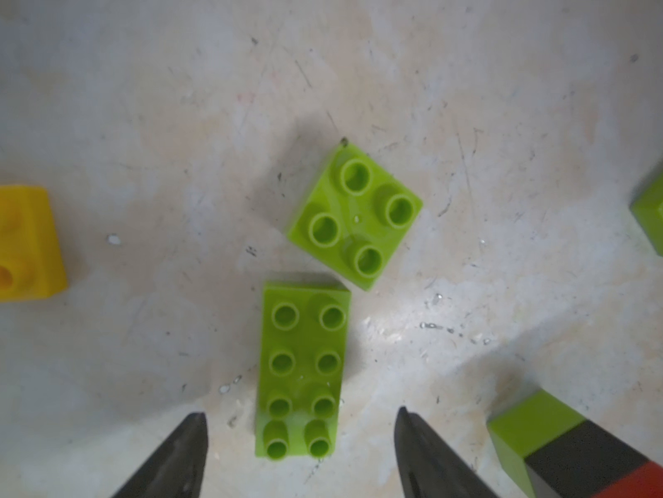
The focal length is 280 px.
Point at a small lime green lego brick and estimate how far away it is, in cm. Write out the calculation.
Pixel: (358, 211)
Endpoints: (324, 262), (384, 170)
Apparent size = √((384 - 324)² + (262 - 170)²) = 110 px
Actual size ≈ 3.0 cm
Distance from the camera = focal length × actual size / apparent size = 280 × 3.0 / 110 = 7.6 cm
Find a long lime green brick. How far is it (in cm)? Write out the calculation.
Pixel: (306, 312)
Endpoints: (297, 455), (307, 285)
Apparent size = √((307 - 297)² + (455 - 285)²) = 170 px
Actual size ≈ 6.0 cm
Distance from the camera = focal length × actual size / apparent size = 280 × 6.0 / 170 = 9.9 cm
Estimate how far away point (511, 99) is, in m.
0.098
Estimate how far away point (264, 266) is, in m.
0.098
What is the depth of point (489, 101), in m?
0.097
